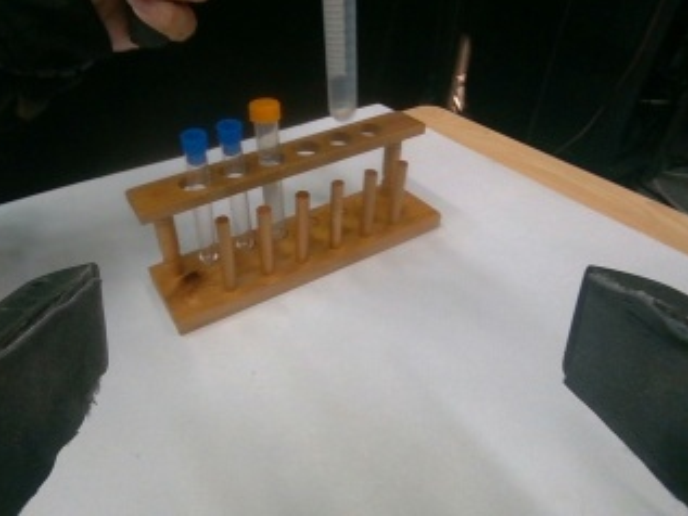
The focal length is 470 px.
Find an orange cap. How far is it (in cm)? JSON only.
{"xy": [261, 107], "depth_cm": 31.7}
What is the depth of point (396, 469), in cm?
24.7
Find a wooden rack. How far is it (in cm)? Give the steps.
Pixel: (365, 222)
Edges: (164, 258), (405, 185)
Size in pixels = √((405 - 164)² + (258 - 185)²) = 252 px
Real size ≈ 19.5 cm
Distance = focal length × real size / size in pixels = 470 × 19.5 / 252 = 36.4 cm
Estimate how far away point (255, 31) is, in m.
1.23
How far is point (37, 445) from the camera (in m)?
0.07
